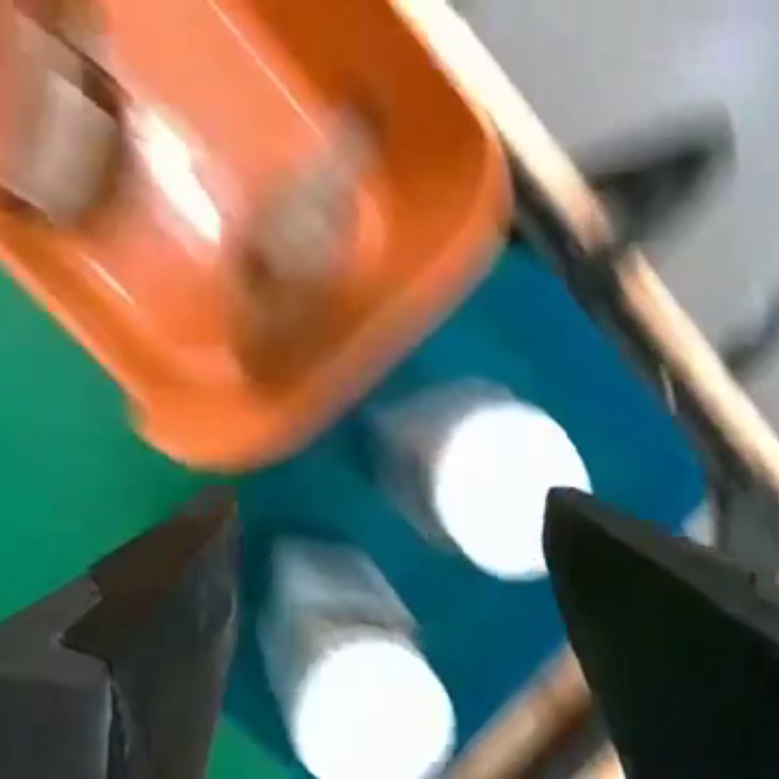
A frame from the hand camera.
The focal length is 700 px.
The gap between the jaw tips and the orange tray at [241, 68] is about 224mm.
